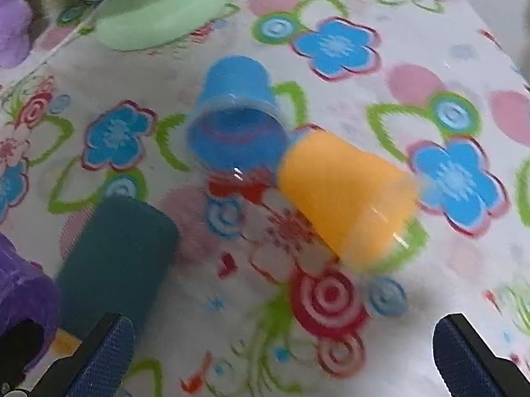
> If you stretched a string from the blue cup at <234, 128> straight to the yellow cup at <358, 200>, how long would it be?
11.5 cm
> is the yellow cup at <358, 200> thinner than 3 cm across
Yes or no?
no
